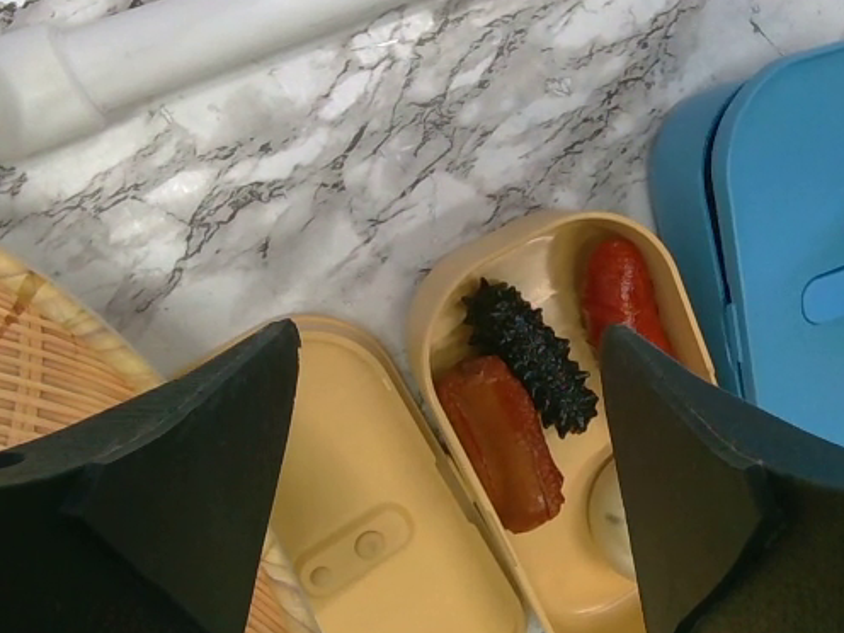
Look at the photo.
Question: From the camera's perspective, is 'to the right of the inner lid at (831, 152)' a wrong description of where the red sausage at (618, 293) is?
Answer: yes

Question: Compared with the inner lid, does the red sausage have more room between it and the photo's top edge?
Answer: yes

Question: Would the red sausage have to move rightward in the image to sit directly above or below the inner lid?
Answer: yes

